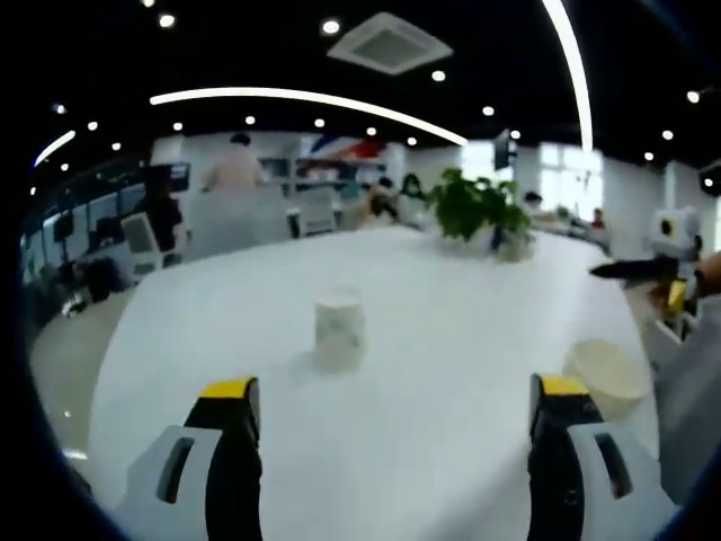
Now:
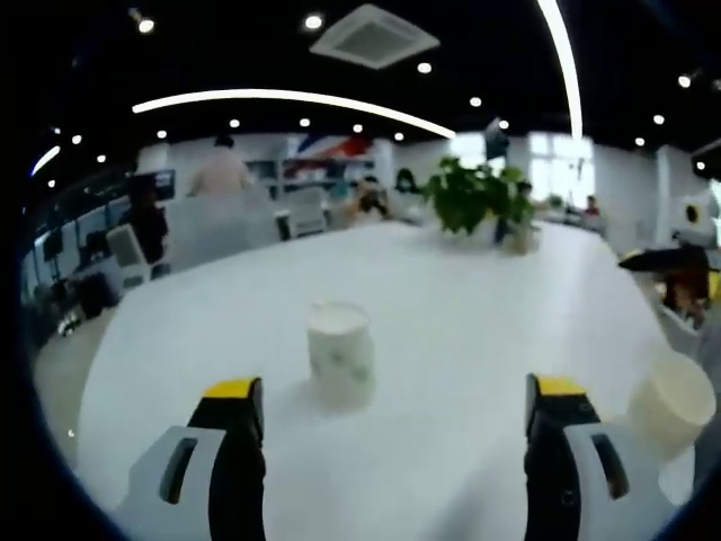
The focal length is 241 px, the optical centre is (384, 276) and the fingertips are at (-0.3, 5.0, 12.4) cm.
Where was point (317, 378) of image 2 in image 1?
[321, 351]
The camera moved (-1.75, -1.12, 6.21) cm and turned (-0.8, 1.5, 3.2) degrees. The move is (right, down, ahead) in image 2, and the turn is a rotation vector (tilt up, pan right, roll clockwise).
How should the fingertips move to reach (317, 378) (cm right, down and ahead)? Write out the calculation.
Same point in image 1: (321, 351)
Lens distortion: too large to triangulate
Depth ~ 19.0 cm
Right of the camera ~ -5.9 cm
Down from the camera ~ 8.8 cm
Offset = (right, down, depth) - fingertips = (-5.9, 8.8, 19.0) - (-0.3, 5.0, 12.4) = (-5.6, 3.8, 6.6) cm
Between the fingers? no
